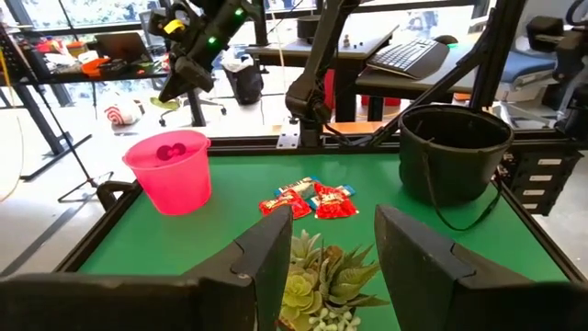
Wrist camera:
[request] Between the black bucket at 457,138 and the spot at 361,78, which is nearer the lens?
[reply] black bucket at 457,138
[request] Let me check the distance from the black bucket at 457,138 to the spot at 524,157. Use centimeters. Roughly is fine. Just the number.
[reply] 22
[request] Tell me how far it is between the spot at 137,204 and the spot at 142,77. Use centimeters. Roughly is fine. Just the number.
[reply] 153
